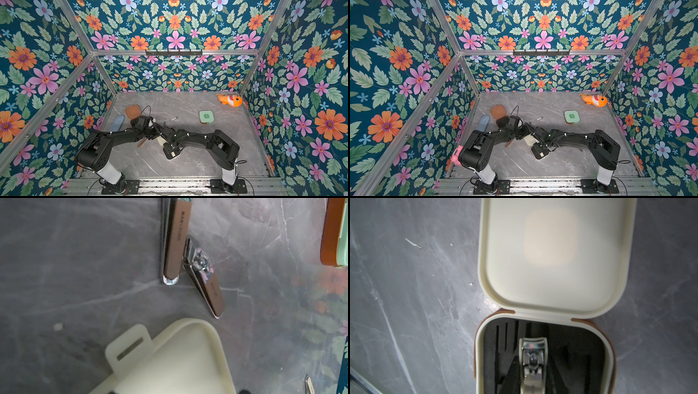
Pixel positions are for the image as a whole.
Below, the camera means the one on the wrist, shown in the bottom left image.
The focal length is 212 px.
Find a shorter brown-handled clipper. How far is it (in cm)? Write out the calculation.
Pixel: (205, 281)
Edge pixels: (194, 283), (214, 271)
Size in the image = sqrt((214 - 194)^2 + (283 - 271)^2) = 23 px
True size: about 1.3 cm
Depth = focal length * true size / size in the image = 212 * 1.3 / 23 = 12.0 cm
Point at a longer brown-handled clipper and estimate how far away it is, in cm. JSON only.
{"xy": [175, 221], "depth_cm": 10.3}
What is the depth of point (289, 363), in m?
0.270
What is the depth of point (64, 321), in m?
0.082
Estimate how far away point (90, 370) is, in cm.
9.1
